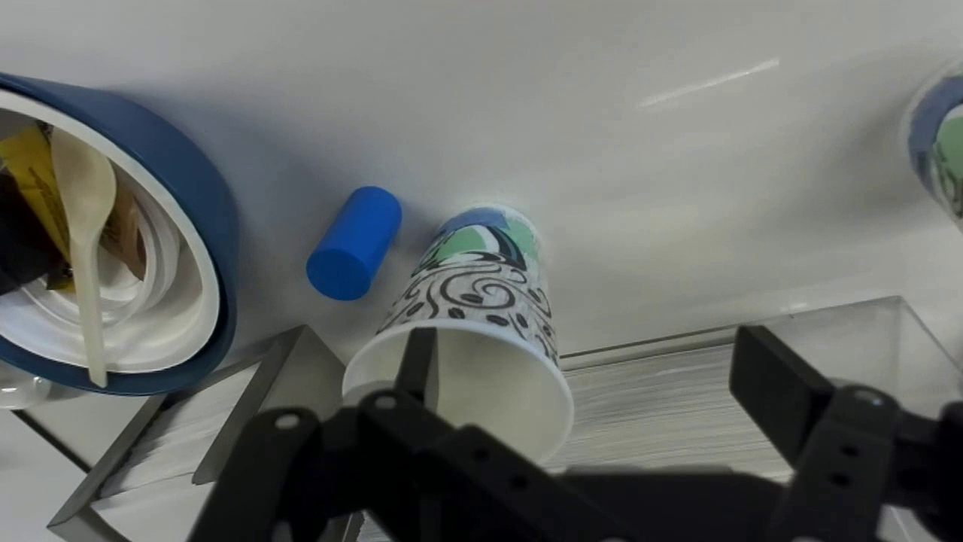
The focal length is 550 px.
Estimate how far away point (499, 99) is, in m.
0.252
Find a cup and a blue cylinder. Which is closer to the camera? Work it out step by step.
Cup: at (472, 296), depth ≈ 20.2 cm
Blue cylinder: at (349, 253), depth ≈ 23.5 cm
Depths: 20.2 < 23.5
Closer to the camera: cup
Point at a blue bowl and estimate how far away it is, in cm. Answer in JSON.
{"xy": [145, 136], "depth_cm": 24.1}
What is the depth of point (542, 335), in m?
0.198
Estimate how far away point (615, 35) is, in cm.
23.1
